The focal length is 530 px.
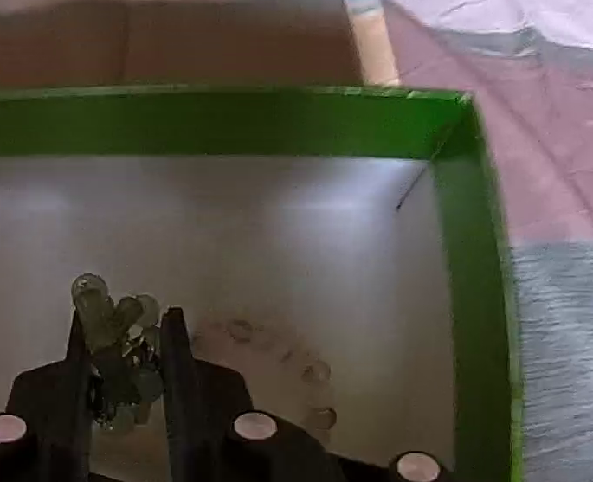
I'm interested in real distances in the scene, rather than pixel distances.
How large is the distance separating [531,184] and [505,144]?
0.020 metres

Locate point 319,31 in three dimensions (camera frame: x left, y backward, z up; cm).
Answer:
(-1.4, -22.1, 8.9)

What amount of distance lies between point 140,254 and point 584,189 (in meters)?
0.192

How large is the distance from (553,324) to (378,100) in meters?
0.121

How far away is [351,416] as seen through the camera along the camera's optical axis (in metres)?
0.172

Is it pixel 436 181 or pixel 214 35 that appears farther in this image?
pixel 214 35

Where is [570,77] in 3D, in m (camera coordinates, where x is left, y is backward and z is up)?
(-0.147, -0.239, 0.075)

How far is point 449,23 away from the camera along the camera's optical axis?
0.239m

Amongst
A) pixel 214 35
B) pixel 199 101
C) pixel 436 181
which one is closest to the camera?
pixel 199 101

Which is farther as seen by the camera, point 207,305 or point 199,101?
point 207,305

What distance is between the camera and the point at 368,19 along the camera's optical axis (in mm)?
215

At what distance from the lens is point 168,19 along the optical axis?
22.2 cm

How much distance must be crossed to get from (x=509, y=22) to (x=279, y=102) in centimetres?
17.8

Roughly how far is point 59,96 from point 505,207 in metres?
0.169

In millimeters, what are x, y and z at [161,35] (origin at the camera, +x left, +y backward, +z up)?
(57, -218, 91)

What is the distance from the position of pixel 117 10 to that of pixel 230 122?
126 mm

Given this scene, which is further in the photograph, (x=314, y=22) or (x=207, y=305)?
(x=314, y=22)

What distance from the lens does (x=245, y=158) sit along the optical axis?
159mm

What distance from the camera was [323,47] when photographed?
0.219 meters

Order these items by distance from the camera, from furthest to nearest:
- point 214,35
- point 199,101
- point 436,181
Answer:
point 214,35 → point 436,181 → point 199,101

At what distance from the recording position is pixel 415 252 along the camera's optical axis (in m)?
0.178

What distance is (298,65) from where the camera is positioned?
21.6cm

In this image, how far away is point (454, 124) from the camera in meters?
0.144
